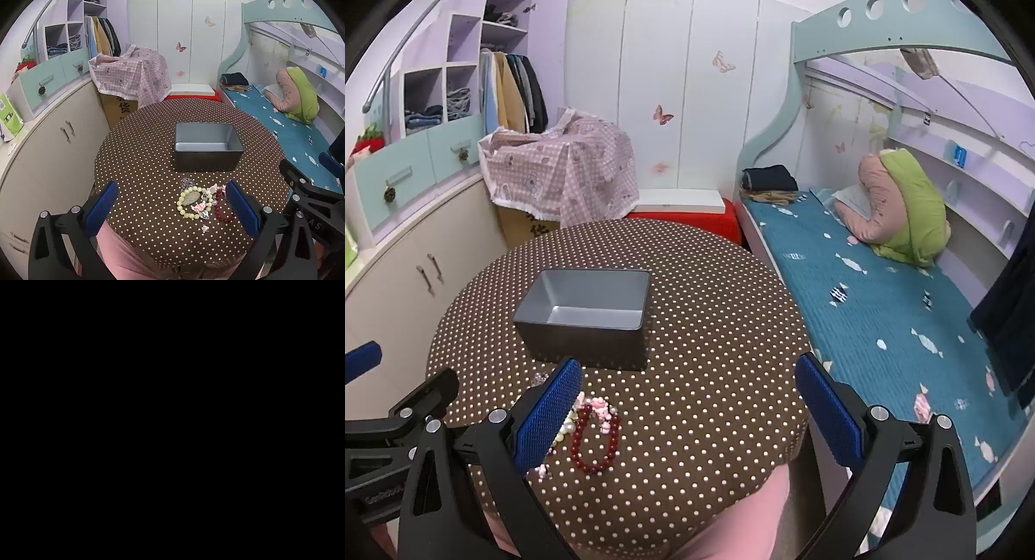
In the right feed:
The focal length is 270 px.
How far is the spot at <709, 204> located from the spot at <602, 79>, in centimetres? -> The distance is about 106 cm.
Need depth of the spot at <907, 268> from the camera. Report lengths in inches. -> It's roughly 41 in from the lens.
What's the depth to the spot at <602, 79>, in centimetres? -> Close to 121 cm.
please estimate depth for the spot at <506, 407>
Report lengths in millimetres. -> Its depth is about 224 mm.
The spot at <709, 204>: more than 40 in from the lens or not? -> Yes
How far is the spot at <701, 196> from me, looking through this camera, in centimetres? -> Looks like 161 cm.
